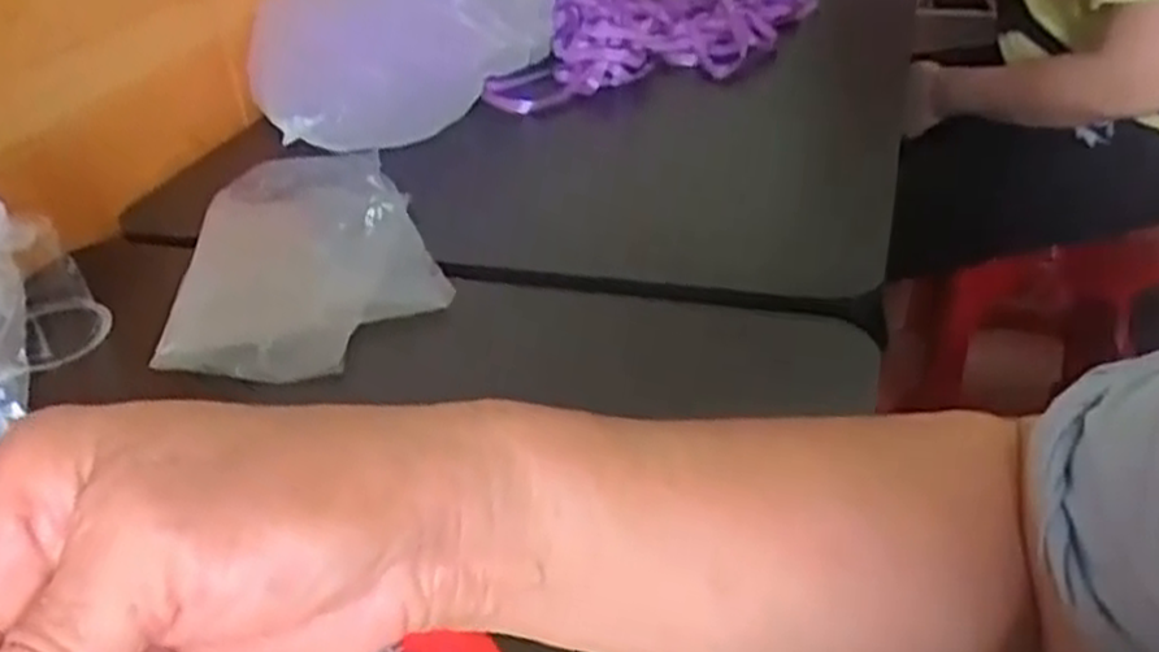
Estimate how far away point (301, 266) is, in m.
0.577
